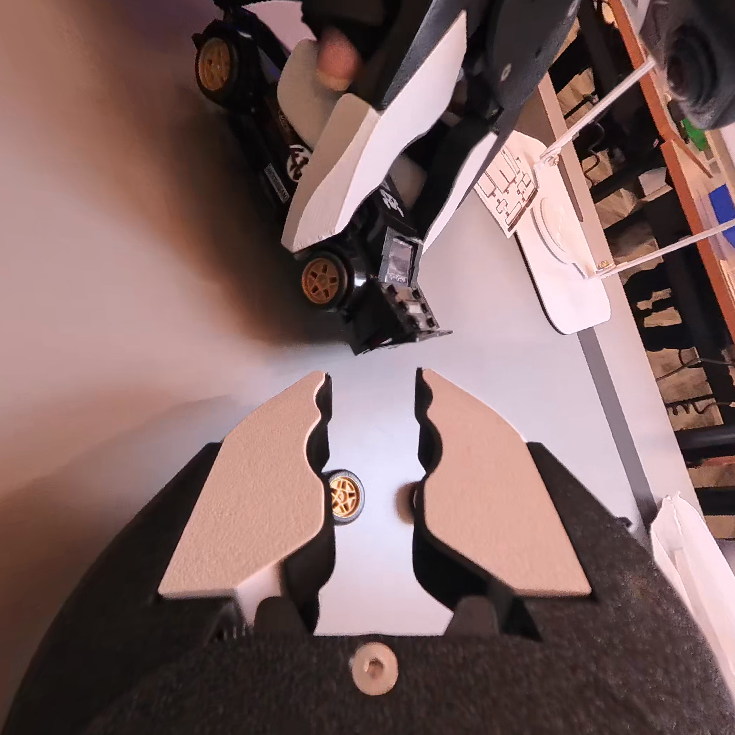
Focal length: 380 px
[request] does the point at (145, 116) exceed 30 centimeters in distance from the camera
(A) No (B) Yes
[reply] (A) No
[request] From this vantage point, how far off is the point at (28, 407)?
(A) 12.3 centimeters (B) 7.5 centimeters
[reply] (A) 12.3 centimeters
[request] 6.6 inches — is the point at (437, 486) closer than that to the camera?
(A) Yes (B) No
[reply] (A) Yes
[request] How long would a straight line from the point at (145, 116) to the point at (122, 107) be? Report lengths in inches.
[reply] 0.3 inches.
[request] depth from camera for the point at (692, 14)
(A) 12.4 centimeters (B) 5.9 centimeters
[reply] (A) 12.4 centimeters
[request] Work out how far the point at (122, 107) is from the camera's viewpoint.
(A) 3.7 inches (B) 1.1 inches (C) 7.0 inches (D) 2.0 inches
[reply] (C) 7.0 inches
